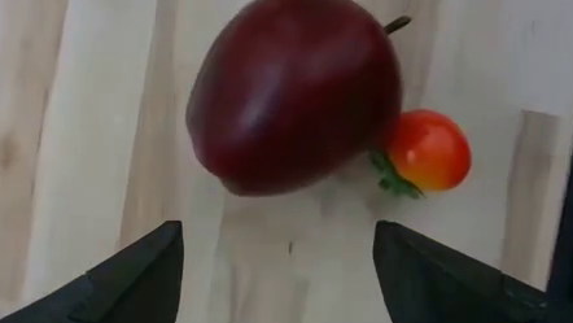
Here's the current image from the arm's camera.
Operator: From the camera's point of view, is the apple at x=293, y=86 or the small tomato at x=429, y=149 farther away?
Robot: The small tomato
